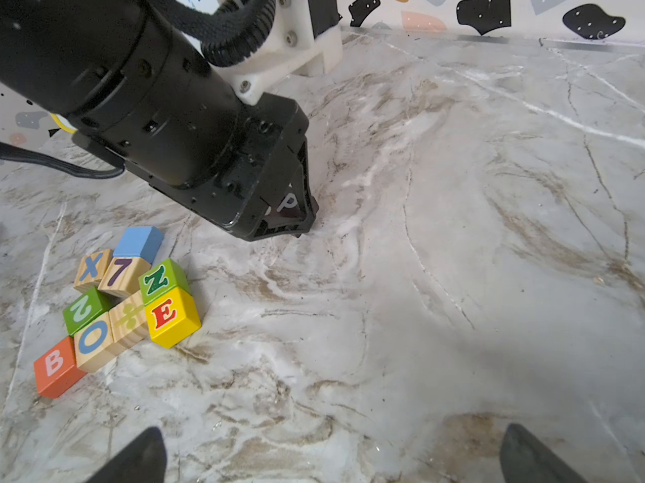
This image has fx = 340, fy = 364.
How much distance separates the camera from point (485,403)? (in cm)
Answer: 17.7 cm from the camera.
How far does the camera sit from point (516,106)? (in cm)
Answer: Approximately 28.2 cm.
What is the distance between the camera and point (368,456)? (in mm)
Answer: It's 179 mm away.
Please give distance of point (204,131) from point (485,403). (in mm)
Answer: Roughly 189 mm in a straight line.
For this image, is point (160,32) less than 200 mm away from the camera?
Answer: Yes
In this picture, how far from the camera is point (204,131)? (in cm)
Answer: Looks like 15.0 cm.
